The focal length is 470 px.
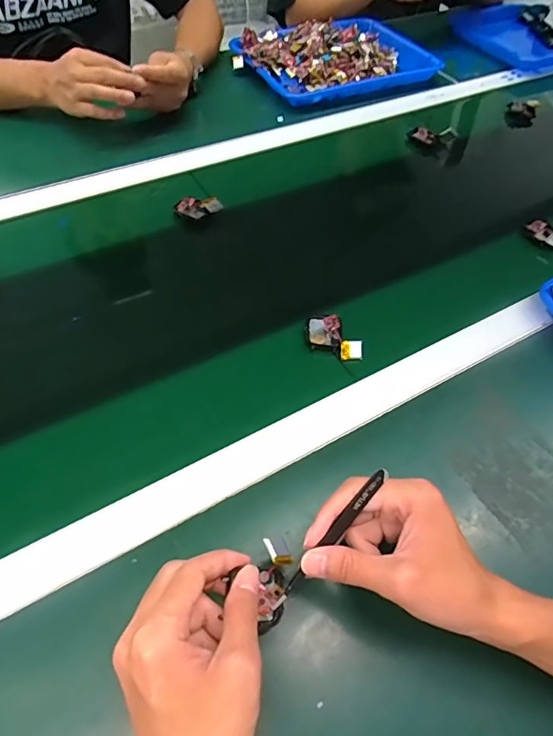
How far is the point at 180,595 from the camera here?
0.270 metres

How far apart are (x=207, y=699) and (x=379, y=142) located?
130.5 cm

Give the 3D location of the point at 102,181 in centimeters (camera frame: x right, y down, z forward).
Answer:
(-24.3, -26.0, 66.0)

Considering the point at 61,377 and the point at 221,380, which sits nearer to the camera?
the point at 221,380

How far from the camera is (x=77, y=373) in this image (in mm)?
940

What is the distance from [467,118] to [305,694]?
238.4cm

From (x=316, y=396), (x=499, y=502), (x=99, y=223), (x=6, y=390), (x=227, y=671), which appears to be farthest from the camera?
(x=99, y=223)

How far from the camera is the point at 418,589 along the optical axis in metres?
0.281

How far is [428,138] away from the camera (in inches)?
28.86

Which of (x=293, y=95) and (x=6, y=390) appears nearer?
(x=293, y=95)

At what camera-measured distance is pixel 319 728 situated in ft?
1.023

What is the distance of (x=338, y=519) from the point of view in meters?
0.317

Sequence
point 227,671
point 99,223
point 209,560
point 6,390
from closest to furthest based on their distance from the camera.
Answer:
point 227,671 < point 209,560 < point 6,390 < point 99,223

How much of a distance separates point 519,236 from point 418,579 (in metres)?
0.519

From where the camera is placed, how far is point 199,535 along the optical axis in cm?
37.3

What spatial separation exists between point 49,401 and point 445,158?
2198 millimetres

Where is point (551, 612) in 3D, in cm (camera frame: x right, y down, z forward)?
(17.2, 15.4, 29.6)

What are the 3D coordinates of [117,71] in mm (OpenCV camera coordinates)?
(-209, -389, 621)

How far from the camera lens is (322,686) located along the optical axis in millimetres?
323

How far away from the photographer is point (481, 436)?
442 mm

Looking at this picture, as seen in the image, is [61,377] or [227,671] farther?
[61,377]

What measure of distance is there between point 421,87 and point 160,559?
0.864 m

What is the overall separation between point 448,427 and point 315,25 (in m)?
0.806
